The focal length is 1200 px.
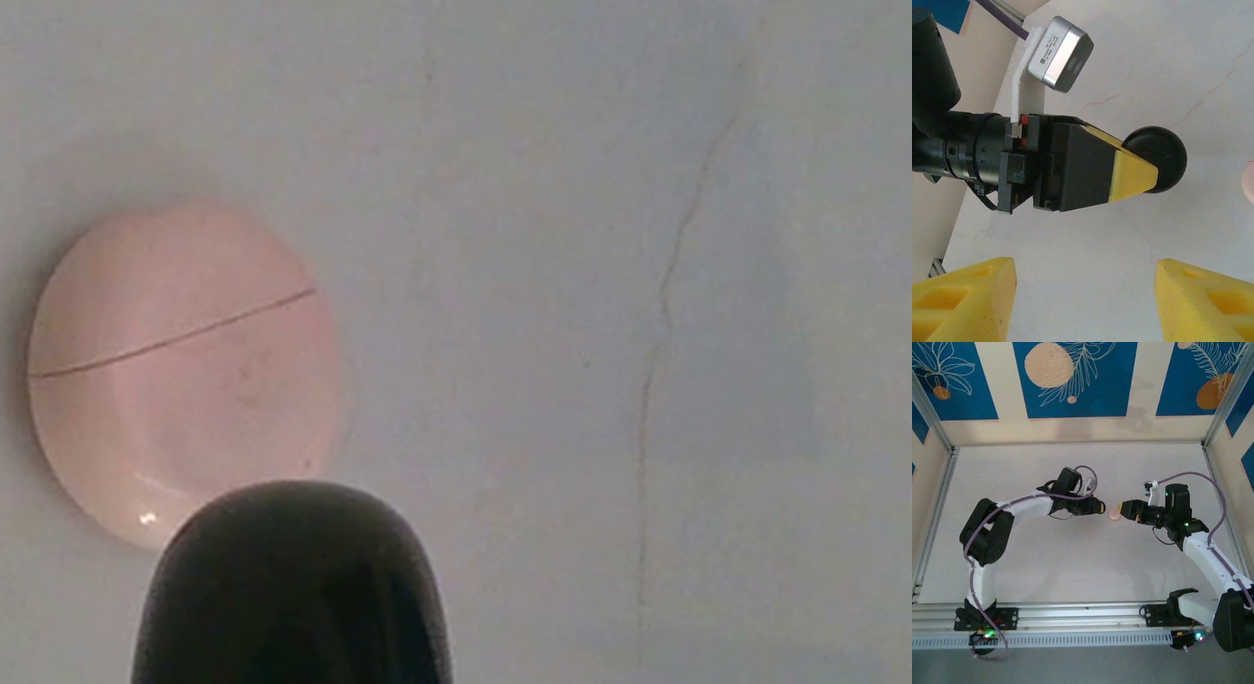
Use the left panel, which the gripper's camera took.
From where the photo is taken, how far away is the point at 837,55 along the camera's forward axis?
0.388m

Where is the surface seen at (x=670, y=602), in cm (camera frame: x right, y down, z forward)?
(5.1, 6.3, 29.0)

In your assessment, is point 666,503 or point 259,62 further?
point 666,503

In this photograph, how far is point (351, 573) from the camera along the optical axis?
7.0cm

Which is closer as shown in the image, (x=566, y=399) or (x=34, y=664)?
(x=34, y=664)

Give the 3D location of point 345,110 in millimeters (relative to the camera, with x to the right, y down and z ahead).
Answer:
(-20, -40, 214)

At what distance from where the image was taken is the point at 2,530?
0.153m

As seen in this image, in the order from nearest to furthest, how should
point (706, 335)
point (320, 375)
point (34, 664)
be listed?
point (34, 664)
point (320, 375)
point (706, 335)

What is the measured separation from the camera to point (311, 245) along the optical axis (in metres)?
0.204

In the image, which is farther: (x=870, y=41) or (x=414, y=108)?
(x=870, y=41)

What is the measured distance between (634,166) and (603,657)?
0.113m

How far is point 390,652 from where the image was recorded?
0.068 meters

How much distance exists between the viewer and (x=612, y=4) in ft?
0.942

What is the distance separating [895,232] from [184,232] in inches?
12.43

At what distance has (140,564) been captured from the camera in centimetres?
17.0

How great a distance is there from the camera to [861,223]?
1.299 feet

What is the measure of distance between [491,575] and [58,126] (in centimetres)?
12.1

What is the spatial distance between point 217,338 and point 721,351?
0.186m

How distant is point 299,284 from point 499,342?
78mm

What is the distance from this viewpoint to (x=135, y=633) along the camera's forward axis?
0.551ft

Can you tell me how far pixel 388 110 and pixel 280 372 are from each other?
2.85 inches

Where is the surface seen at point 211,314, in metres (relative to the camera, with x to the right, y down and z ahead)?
(-0.033, -0.004, 0.159)

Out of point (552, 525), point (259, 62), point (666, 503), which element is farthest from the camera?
point (666, 503)
